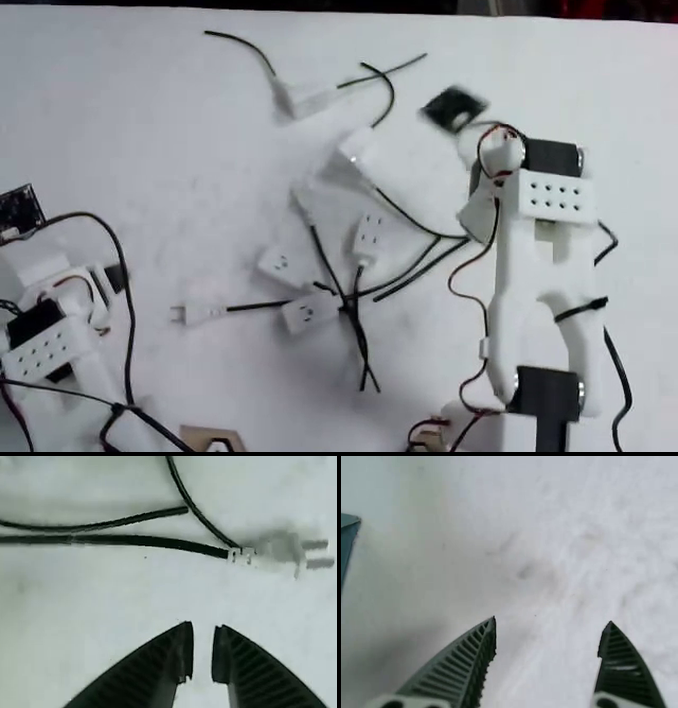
Going by depth from the camera, is the spot at pixel 112,494 the nearer one relative to the spot at pixel 197,686? Yes.
How distant is the plug seen at 281,550 from the spot at pixel 197,686? 9.5cm.
The spot at pixel 38,605 from the spot at pixel 112,494, distance? 7.0cm.
Say the depth of the spot at pixel 36,674. 22.0cm.
Please tell me the depth of the plug seen at 281,550 as seen from the camera. 20.4cm.
I want to know how far the spot at pixel 69,645 is from the camera. 21.5cm.
